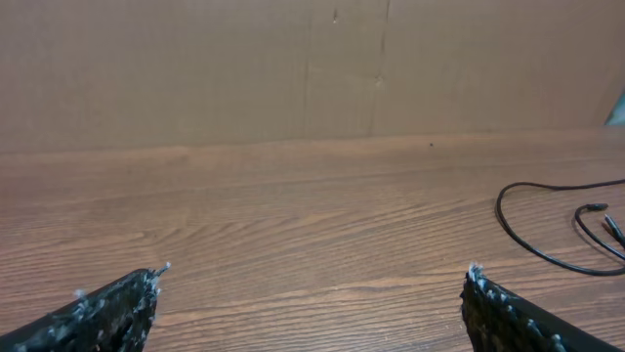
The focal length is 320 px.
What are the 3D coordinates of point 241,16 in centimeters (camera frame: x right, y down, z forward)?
(-12.0, -26.4, 51.8)

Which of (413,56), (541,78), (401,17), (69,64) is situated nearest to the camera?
(69,64)

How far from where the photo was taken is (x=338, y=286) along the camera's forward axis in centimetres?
31.8

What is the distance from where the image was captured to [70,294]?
29.1cm

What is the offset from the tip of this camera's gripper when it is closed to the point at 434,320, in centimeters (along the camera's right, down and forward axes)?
(11.0, 9.7, 19.3)

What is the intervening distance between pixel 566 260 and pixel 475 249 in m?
0.10

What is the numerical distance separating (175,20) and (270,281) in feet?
1.42

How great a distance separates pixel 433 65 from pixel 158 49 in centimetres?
51.0

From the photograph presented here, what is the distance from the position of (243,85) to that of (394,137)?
1.066ft

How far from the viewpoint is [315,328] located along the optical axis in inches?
10.87

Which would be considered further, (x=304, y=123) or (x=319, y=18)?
(x=304, y=123)

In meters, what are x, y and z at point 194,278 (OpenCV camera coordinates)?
(-0.120, 0.102, 0.317)

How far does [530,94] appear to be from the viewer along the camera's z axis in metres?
0.73

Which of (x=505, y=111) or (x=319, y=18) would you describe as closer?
(x=319, y=18)

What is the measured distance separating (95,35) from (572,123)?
105.1 centimetres

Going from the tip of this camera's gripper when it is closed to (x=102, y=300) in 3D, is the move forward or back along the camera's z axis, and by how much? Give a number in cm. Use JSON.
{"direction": "back", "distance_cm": 2.3}

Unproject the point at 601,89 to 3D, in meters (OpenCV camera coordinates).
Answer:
(0.707, -0.215, 0.774)

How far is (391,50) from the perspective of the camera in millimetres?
606

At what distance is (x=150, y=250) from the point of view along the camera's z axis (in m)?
0.35

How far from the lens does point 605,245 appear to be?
38.9 cm

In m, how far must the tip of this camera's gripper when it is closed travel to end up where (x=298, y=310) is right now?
0.21

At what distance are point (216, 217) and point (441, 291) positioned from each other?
0.28m

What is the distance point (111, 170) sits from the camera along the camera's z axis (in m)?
0.49

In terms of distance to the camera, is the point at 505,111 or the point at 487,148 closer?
the point at 487,148

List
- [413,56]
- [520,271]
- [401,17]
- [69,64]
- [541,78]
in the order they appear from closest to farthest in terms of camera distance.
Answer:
[520,271] < [69,64] < [401,17] < [413,56] < [541,78]

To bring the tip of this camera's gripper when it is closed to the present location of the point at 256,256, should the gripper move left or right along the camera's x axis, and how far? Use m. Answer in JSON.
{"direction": "left", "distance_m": 0.063}

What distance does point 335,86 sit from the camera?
2.007 feet
